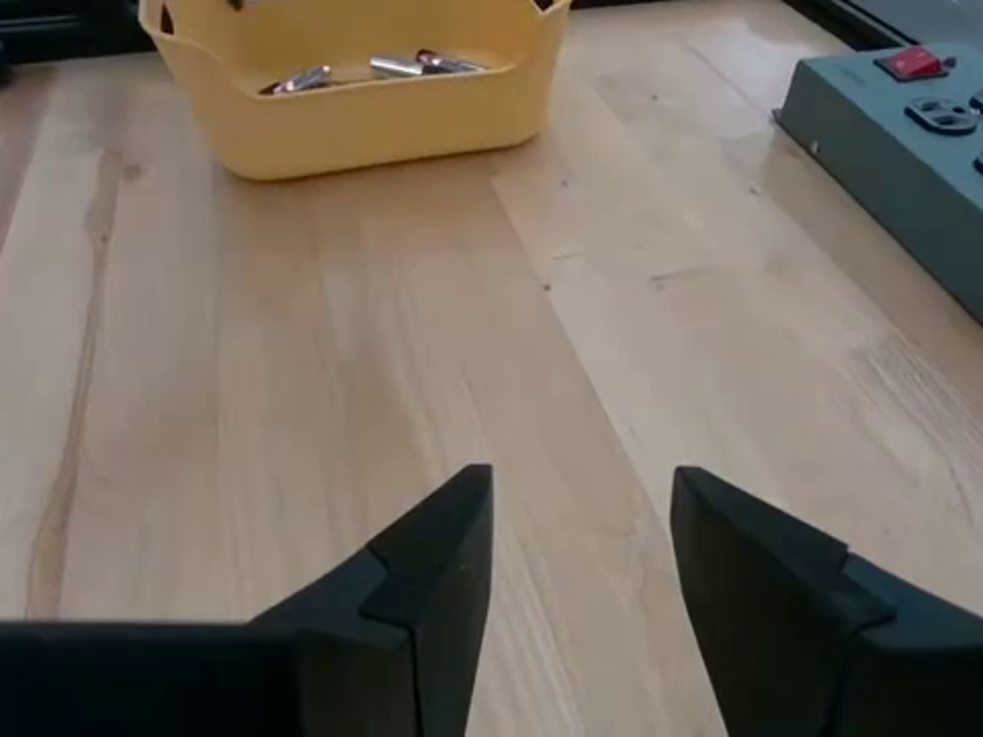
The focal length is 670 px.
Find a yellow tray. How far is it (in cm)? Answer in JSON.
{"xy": [381, 121], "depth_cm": 32.3}
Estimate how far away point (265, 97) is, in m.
0.295
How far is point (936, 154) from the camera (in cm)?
30.4
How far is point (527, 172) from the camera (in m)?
0.354
